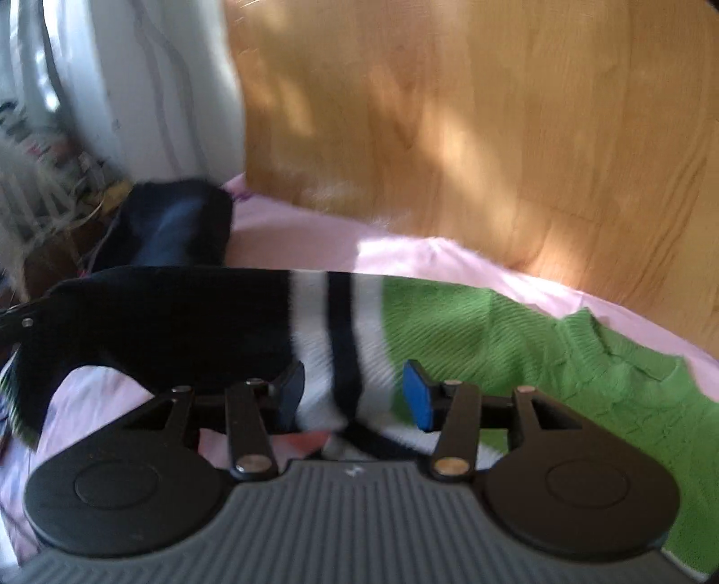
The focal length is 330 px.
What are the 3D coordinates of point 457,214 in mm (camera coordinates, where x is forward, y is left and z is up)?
(350, -109, 90)

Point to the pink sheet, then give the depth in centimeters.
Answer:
[427,256], 35.0 centimeters

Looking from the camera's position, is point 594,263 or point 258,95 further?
point 258,95

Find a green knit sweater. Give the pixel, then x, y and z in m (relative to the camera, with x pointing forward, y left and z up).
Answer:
(517, 342), at (0.211, -0.110, -0.032)

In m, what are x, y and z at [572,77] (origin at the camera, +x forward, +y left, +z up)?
(0.205, -0.192, 0.196)

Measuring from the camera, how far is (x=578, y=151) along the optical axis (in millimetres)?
244

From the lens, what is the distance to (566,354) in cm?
20.8

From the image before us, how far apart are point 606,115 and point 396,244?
27.4 centimetres

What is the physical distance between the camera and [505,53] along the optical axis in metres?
0.222

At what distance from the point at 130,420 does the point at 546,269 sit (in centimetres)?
36.8

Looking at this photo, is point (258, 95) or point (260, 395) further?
point (258, 95)

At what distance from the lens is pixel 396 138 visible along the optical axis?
1.106 ft

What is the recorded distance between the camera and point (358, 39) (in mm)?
280

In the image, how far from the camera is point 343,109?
348mm

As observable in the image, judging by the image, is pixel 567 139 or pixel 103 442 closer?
pixel 103 442

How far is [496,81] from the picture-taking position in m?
0.243

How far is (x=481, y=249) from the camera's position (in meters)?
0.352

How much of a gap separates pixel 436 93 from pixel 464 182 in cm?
9.9

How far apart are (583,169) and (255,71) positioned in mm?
423
